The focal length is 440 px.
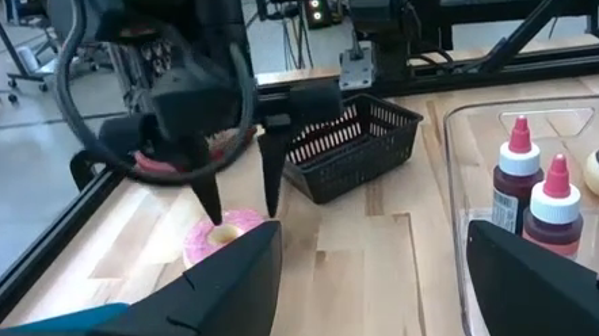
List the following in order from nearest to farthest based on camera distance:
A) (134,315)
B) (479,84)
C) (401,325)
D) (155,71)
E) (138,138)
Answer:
(134,315)
(401,325)
(138,138)
(155,71)
(479,84)

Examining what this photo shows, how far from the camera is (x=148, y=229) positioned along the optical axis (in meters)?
0.48

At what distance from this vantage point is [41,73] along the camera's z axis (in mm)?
3851

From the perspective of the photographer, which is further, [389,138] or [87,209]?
[87,209]

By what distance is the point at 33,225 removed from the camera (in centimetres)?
225.1

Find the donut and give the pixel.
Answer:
(225, 237)

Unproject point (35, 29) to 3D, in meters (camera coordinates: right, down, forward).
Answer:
(-2.350, -1.247, 4.090)

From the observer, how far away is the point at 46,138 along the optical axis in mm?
3187

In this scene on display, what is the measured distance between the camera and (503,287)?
0.09m

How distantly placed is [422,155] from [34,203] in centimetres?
248.2

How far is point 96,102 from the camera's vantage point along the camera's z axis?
348.7 cm

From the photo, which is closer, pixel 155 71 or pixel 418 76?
pixel 155 71

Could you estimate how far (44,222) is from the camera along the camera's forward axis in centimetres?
224.8

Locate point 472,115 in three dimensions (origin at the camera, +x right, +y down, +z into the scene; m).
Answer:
(0.225, -0.068, 0.552)

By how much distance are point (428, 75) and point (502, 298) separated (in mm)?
604

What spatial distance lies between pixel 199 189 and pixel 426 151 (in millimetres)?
271

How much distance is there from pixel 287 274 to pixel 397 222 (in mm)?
113

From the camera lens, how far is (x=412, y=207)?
0.42m
